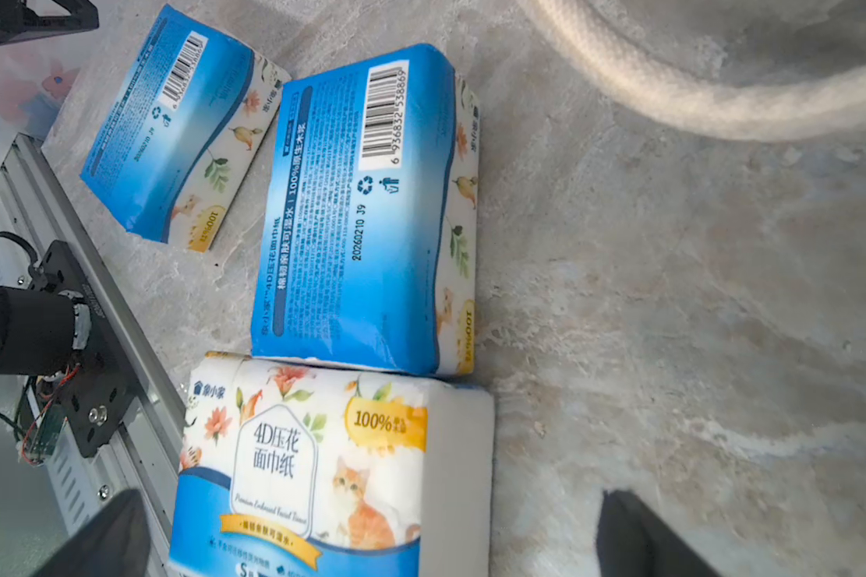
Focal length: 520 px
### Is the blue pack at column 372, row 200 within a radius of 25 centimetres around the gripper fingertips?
Yes.

